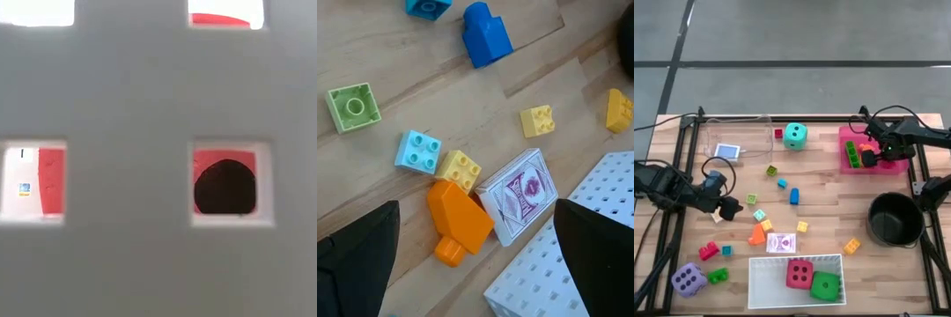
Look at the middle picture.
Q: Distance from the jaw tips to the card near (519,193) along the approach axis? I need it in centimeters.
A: 18.0
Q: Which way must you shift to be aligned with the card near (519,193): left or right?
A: right
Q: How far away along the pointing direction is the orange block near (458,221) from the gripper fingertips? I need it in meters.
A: 0.122
